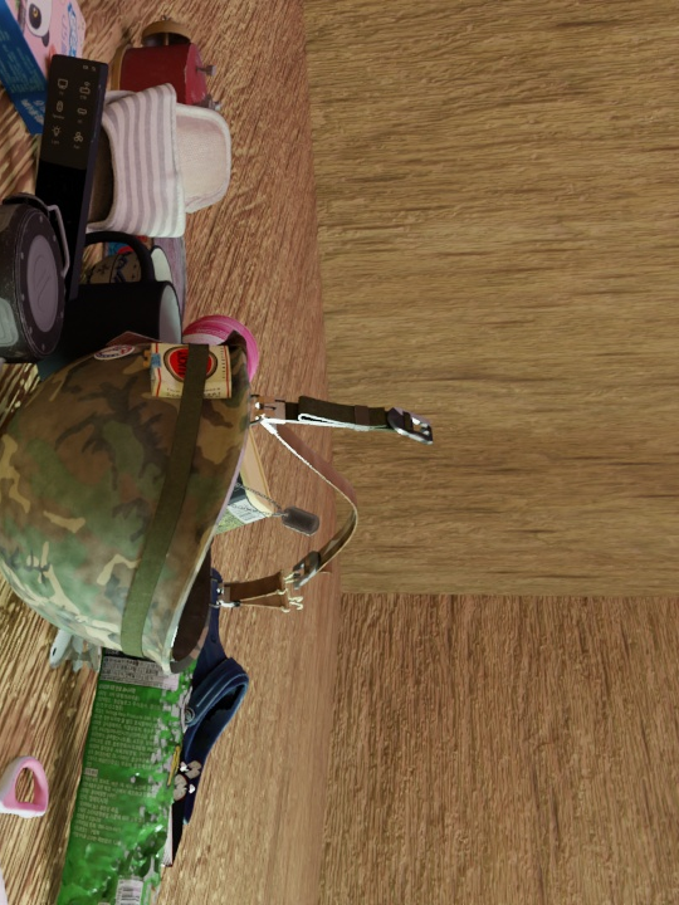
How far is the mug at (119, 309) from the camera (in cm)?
80.1
